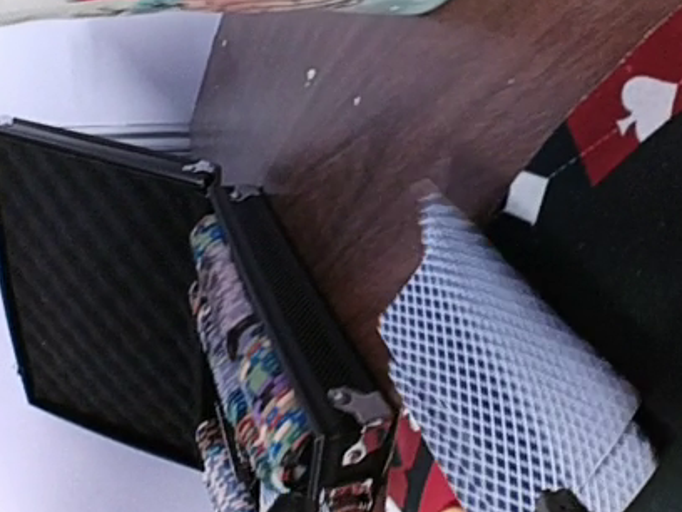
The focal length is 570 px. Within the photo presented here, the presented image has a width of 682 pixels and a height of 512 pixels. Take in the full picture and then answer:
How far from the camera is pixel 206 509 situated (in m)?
0.576

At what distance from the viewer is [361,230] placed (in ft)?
0.742

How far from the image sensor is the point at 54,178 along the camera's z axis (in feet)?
1.271

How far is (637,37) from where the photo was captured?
0.323 ft

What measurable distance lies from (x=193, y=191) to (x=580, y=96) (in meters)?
0.293

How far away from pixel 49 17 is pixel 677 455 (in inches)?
7.04

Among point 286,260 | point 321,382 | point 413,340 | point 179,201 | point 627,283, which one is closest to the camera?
point 627,283

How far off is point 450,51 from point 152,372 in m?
0.399

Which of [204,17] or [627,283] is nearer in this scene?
[627,283]

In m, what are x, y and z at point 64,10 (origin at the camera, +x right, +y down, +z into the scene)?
(-0.072, -0.059, 0.123)

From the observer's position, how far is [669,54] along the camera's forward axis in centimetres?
9.0

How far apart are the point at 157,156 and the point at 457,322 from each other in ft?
0.973

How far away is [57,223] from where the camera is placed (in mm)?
410

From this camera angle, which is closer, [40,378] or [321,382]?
[321,382]

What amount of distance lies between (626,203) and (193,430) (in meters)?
0.468

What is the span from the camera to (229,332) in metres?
0.272

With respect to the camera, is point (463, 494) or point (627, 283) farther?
point (463, 494)

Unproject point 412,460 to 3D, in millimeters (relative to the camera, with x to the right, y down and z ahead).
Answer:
(25, 75, 199)

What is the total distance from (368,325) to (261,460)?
0.093 metres

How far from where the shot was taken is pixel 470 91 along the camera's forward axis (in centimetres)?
15.3

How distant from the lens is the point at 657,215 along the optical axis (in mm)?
98

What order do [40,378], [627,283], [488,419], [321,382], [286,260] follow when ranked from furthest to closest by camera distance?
[40,378]
[286,260]
[321,382]
[488,419]
[627,283]

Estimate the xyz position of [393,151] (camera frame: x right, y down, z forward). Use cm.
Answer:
(1.8, -3.7, 19.8)
